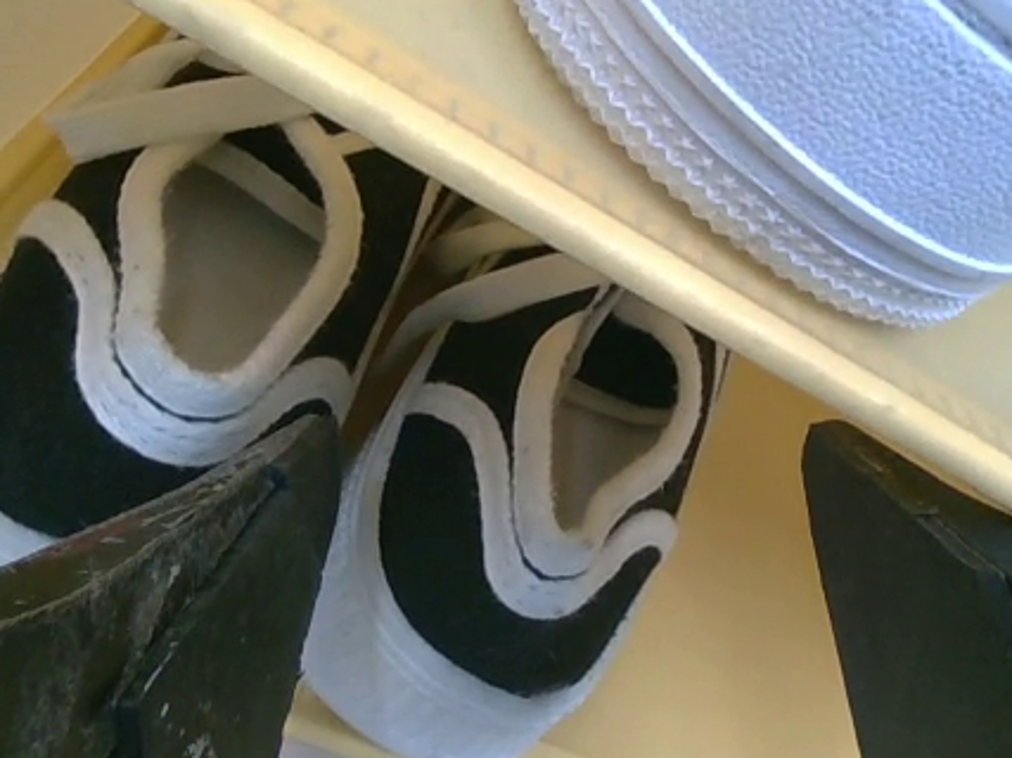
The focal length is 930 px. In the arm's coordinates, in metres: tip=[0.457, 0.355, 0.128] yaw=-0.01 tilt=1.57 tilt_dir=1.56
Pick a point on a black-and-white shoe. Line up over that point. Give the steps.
Black-and-white shoe: at (506, 534)
Going straight down, the gripper lands at: (503, 511)
Offset right in the picture ≈ 0.001 m
Offset up in the picture ≈ -0.003 m
Picture right, in the arm's axes = (cos(yaw), sin(yaw)) = (cos(-0.01), sin(-0.01)) = (1.000, -0.010)
Picture up, in the arm's axes = (-sin(yaw), cos(yaw)) = (0.010, 1.000)
Move = offset right * picture right + offset up * picture up = 0.001 * (1.000, -0.010) + (-0.003) * (0.010, 1.000) = (0.001, -0.003) m
New position = tip + move = (0.457, 0.355) + (0.001, -0.003) = (0.458, 0.352) m
Length of the move = sqrt(0.001^2 + (-0.003)^2) = 0.003 m
Already lined up (within 0.02 m)? 0.003 < 0.02, so yes
